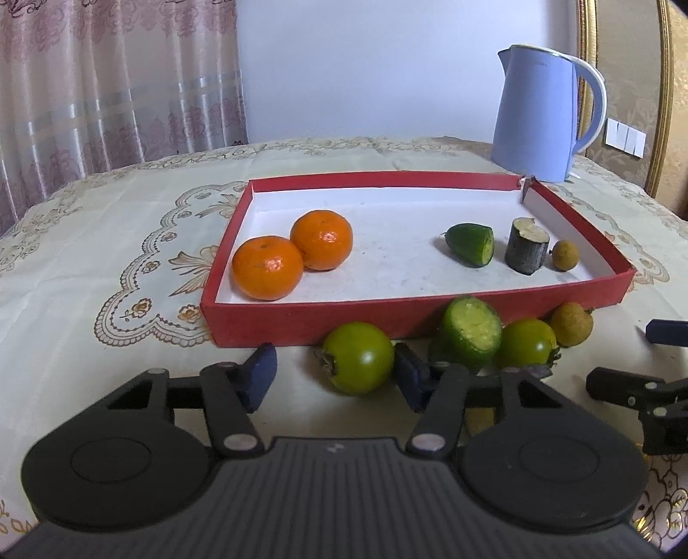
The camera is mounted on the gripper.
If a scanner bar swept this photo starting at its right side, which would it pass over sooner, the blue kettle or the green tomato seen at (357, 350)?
The blue kettle
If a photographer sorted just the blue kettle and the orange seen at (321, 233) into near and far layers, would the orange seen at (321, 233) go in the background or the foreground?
The foreground
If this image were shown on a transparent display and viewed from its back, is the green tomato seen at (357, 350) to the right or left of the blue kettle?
Right
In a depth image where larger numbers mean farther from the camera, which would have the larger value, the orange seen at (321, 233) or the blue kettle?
The blue kettle
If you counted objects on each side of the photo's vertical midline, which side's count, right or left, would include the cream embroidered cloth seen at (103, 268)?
Left
